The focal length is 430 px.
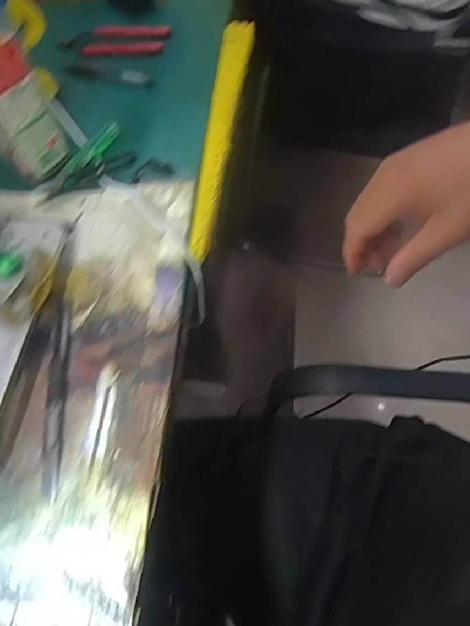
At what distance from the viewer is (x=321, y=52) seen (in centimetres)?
74.7

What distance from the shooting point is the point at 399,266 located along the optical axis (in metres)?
0.319

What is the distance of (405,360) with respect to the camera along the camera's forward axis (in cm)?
103.8

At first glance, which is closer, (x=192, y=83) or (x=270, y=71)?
(x=192, y=83)

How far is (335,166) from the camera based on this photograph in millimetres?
925

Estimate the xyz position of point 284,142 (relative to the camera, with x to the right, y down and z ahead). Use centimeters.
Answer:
(10.3, -35.3, 89.9)

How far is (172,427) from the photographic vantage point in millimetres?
467

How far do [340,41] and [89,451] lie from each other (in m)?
0.747

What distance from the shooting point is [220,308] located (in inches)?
43.59

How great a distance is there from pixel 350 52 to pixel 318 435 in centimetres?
63.5

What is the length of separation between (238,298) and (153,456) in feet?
2.809

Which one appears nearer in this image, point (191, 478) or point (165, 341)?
point (165, 341)

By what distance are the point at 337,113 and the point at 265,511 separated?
726 millimetres

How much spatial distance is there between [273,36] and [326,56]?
0.097 metres

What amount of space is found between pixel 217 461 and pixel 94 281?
235 millimetres

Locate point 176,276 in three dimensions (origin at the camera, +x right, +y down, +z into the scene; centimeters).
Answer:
(-4.6, -2.8, 34.2)

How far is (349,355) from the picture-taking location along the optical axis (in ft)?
3.517

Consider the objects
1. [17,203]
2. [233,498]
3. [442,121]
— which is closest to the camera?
[17,203]

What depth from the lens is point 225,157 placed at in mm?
397

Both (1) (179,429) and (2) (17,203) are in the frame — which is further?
(1) (179,429)

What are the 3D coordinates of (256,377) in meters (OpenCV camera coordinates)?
(0.054, 0.166, 1.113)

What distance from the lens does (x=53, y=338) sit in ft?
1.082

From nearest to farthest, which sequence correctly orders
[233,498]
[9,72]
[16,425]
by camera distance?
[16,425]
[9,72]
[233,498]
